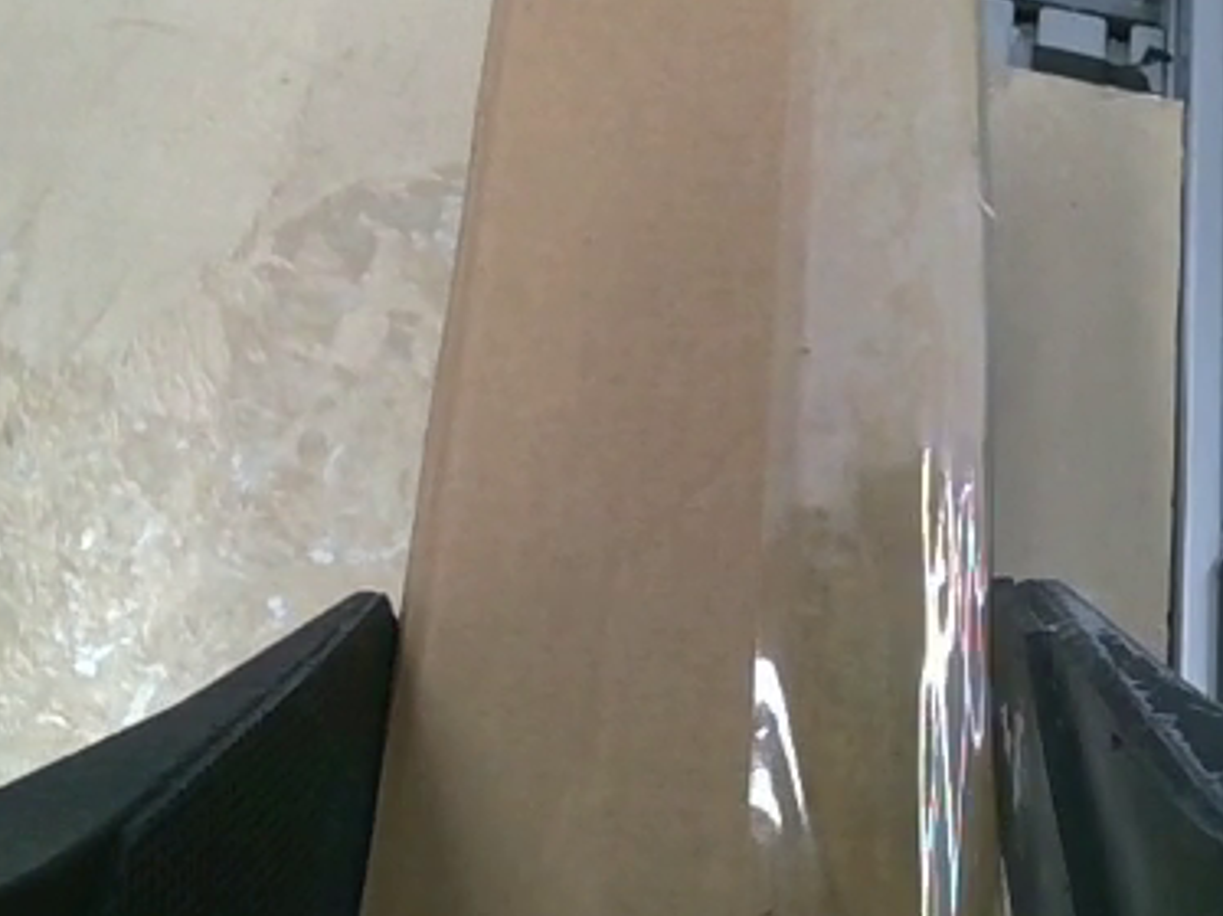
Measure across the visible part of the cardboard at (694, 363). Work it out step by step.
True size ≈ 5.5 cm
Edges: (439, 363), (982, 363)
Size in pixels = 982 − 439 = 543 px
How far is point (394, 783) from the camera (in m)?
0.126
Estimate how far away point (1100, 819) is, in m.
0.107
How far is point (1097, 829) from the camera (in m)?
0.107
